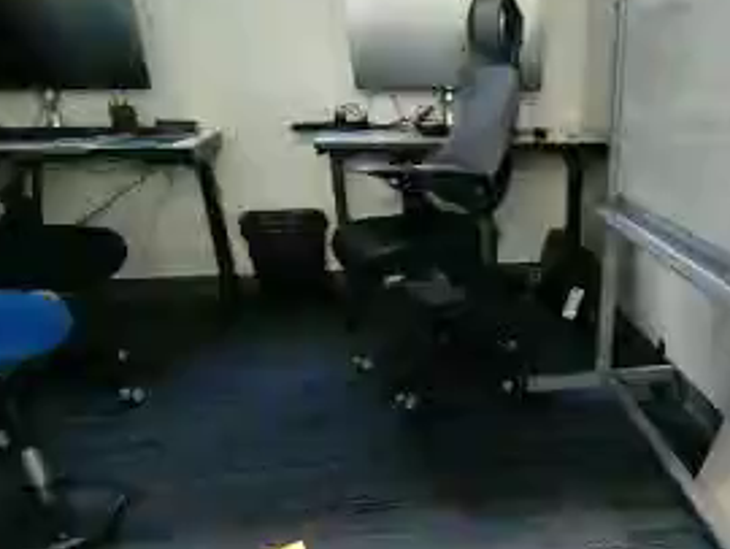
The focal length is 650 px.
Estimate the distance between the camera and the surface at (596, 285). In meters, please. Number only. 2.89
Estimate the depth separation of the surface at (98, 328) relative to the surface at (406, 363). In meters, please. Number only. 0.61
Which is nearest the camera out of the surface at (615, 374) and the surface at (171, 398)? surface at (615, 374)
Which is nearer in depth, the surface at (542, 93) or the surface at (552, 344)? surface at (552, 344)
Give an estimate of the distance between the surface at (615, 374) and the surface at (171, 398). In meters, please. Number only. 1.53
